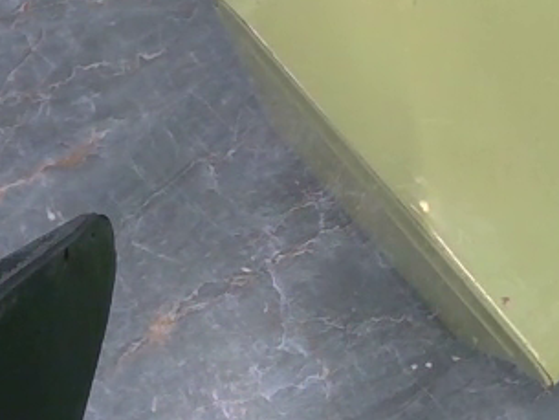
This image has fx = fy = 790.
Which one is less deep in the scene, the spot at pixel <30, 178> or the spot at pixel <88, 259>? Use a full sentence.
Looking at the spot at pixel <30, 178> and the spot at pixel <88, 259>, the camera sits closer to the spot at pixel <88, 259>.
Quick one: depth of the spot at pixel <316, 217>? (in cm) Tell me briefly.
The spot at pixel <316, 217> is at a depth of 40.9cm.
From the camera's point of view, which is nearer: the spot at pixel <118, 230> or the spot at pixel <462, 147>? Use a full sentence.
Checking the spot at pixel <118, 230> against the spot at pixel <462, 147>, the one with less depth is the spot at pixel <462, 147>.
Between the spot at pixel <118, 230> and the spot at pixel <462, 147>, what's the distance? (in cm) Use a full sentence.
The spot at pixel <462, 147> lies at a distance from the spot at pixel <118, 230> of about 24.2cm.
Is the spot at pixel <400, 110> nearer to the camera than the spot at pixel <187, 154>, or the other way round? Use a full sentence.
The spot at pixel <187, 154> and the spot at pixel <400, 110> differ in depth, and the closer of them is the spot at pixel <400, 110>.
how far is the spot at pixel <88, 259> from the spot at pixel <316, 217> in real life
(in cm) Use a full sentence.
The spot at pixel <316, 217> and the spot at pixel <88, 259> are 27.4cm apart.
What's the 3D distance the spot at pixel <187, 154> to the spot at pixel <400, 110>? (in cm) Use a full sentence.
Measured point to point, the spot at pixel <187, 154> and the spot at pixel <400, 110> are 21.8cm apart.
